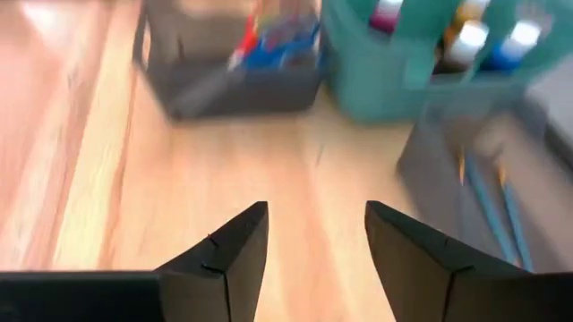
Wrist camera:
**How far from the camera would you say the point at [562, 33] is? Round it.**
Roughly 32 centimeters from the viewpoint.

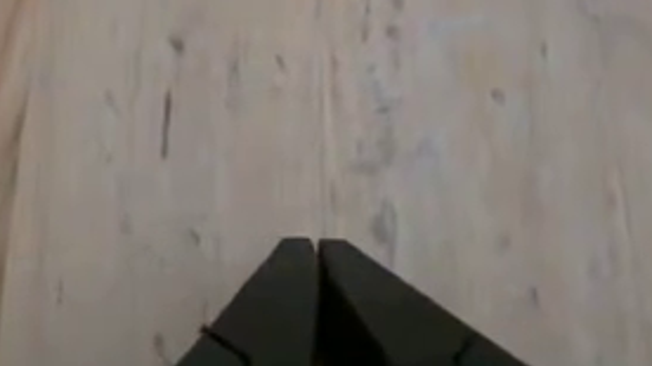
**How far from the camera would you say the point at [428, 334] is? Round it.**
Roughly 8 centimeters from the viewpoint.

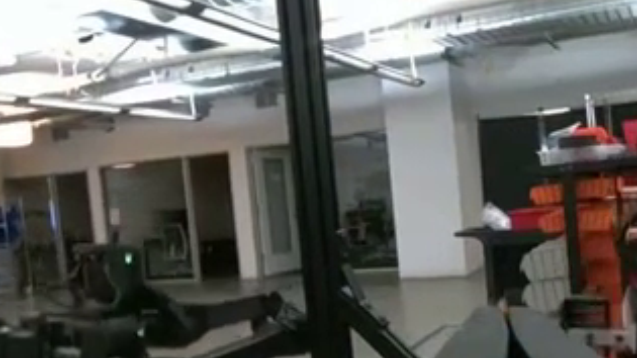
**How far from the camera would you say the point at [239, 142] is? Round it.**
Roughly 554 centimeters from the viewpoint.

